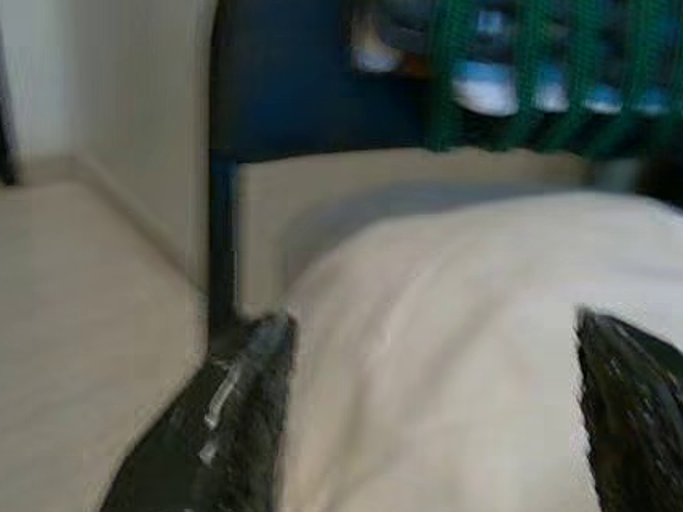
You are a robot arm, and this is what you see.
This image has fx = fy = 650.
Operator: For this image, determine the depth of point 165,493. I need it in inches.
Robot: 2.8 in
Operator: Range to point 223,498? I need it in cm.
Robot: 7.5 cm
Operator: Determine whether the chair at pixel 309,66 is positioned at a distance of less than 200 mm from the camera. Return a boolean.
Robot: False
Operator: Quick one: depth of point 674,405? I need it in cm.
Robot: 8.2 cm
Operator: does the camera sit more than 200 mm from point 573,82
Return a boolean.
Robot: True
